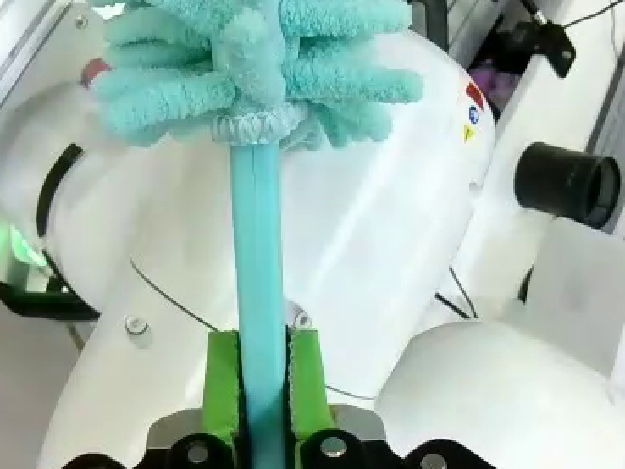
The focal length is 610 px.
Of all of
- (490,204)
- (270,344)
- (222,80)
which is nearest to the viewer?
(222,80)

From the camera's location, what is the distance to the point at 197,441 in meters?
0.11

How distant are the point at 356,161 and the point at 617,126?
2.363ft

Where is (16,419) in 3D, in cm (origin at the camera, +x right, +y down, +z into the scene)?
(-69.1, 44.1, 129.1)

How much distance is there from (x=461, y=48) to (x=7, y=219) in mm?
552

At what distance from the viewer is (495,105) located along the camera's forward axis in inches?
28.05

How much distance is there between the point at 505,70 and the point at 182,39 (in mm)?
701

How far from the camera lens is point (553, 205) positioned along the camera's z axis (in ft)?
2.26

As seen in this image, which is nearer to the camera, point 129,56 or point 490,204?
point 129,56

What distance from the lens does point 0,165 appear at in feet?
1.59

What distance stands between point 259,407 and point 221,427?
0.02 m

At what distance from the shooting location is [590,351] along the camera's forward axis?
524 mm

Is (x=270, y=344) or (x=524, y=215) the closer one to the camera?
(x=270, y=344)

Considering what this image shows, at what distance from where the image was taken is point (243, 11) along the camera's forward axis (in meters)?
0.10

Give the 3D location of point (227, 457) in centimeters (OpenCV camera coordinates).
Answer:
(-1.5, 4.0, 10.5)

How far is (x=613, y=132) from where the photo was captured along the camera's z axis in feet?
2.60

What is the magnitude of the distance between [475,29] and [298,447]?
0.70 metres

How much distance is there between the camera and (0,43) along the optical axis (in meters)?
0.46

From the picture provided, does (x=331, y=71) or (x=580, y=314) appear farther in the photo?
(x=580, y=314)

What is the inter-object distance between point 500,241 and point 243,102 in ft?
2.15

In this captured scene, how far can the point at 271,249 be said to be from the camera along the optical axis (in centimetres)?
12.3

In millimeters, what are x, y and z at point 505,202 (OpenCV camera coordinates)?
(230, -37, 710)

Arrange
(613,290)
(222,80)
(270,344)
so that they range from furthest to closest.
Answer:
(613,290) > (270,344) > (222,80)
